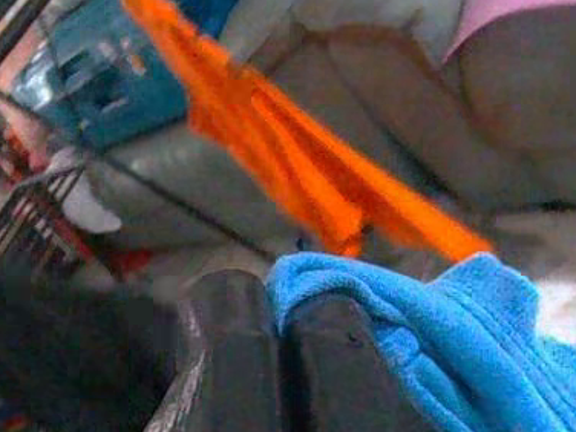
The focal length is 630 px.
Input: Checking: how far is pixel (x=512, y=308) from my camera right now? (Unit: inches) Return JSON.
Output: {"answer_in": 4.4}
Input: Checking: how far is pixel (x=478, y=320) from my camera right now? (Unit: inches) Return JSON.
Output: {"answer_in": 4.2}
Input: Checking: how far is pixel (x=380, y=130) from my camera right now? (Unit: inches) Return JSON.
Output: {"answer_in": 40.4}
Input: Checking: how far is pixel (x=294, y=307) from my camera right now? (Unit: inches) Return JSON.
Output: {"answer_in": 3.5}
Input: Checking: how far is pixel (x=530, y=153) from my camera right now? (Unit: inches) Return JSON.
Output: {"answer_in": 35.8}
Input: Checking: how far is pixel (x=304, y=308) from my camera right now? (Unit: inches) Return JSON.
Output: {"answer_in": 3.4}
Input: Quick one: depth of pixel (x=461, y=69)? (Unit: inches) Return JSON.
Output: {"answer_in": 32.6}
